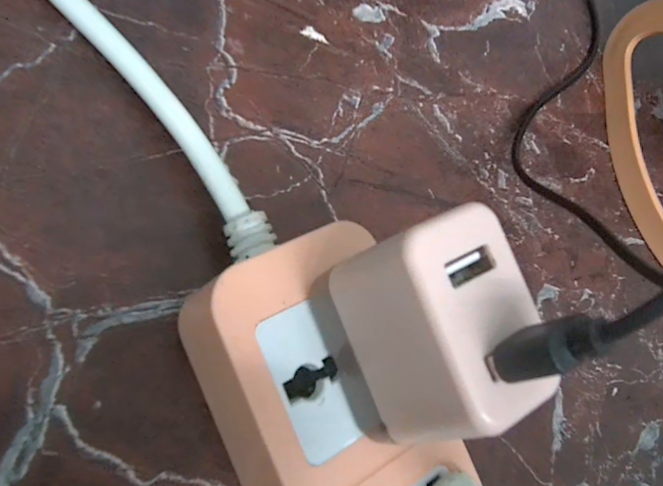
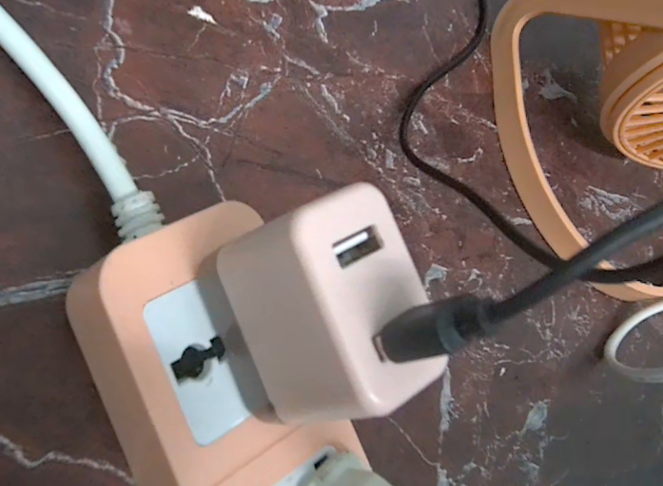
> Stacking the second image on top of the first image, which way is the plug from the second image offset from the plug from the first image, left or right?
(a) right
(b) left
(b) left
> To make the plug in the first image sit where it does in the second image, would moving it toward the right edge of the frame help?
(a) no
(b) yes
(a) no
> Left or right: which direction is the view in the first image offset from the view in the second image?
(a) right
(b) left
(b) left
